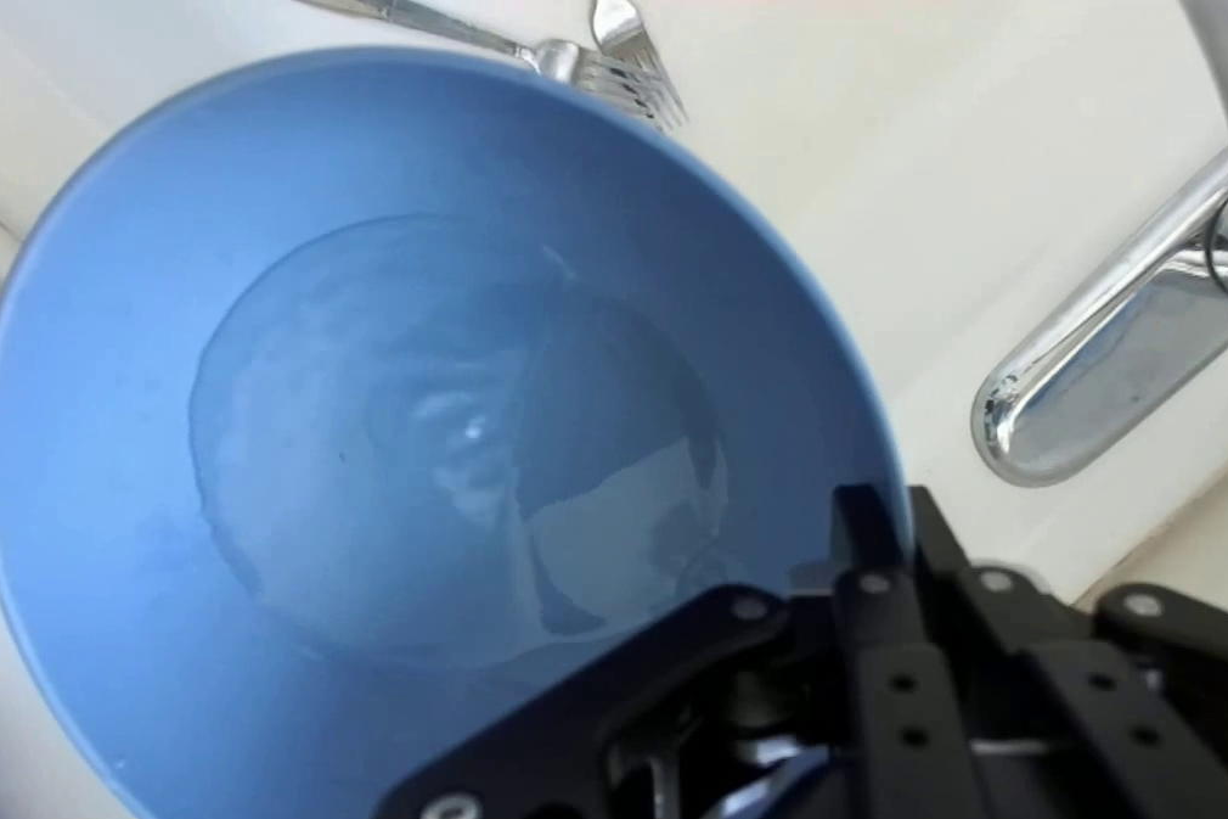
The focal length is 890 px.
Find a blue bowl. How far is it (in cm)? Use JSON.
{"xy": [429, 399], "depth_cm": 20.1}
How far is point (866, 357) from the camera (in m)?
0.337
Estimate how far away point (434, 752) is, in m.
0.198
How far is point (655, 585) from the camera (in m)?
0.210
